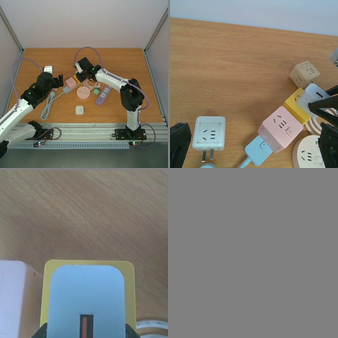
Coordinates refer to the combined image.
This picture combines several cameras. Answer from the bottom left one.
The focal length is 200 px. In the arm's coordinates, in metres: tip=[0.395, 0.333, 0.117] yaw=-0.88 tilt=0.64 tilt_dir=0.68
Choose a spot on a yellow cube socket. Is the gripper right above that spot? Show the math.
Yellow cube socket: pixel (129, 270)
Going straight down, the gripper lands at: (86, 334)
Error right in the picture: about 0.028 m
Error up in the picture: about 0.035 m
Picture right, in the arm's axes = (cos(yaw), sin(yaw)) = (cos(-0.88), sin(-0.88)) = (0.637, -0.771)
Picture up, in the arm's axes = (-sin(yaw), cos(yaw)) = (0.771, 0.637)
Move = error right * picture right + error up * picture up = 0.028 * (0.637, -0.771) + 0.035 * (0.771, 0.637) = (0.045, 0.001) m
Target = tip + move = (0.395, 0.333) + (0.045, 0.001) = (0.440, 0.334) m
Distance to move = sqrt(0.045^2 + 0.001^2) = 0.045 m
Lined up (within 0.02 m)? 0.045 >= 0.02, so no
